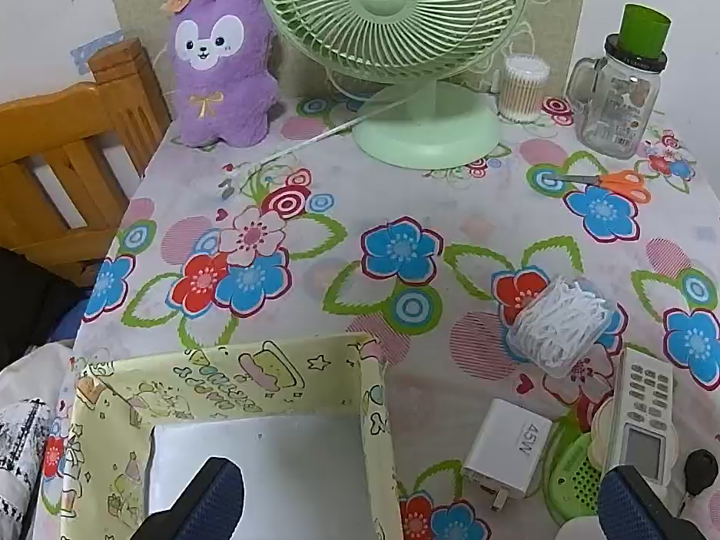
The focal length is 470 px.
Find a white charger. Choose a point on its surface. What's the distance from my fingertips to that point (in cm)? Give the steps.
Where the fingertips would meet: pixel (416, 456), depth ≈ 13.1 cm
White charger: pixel (504, 456), depth ≈ 30.3 cm
Forward = object depth − fingertip depth = 30.3 − 13.1 = 17.2 cm
Right of the fingertips ≈ 5.8 cm
Down from the fingertips ≈ 4.7 cm
Total distance = √(forward² + right² + down²) = √(17.2² + 5.8² + 4.7²) = 18.8 cm
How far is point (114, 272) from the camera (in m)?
0.42
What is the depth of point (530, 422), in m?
0.32
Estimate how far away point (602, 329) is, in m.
0.38
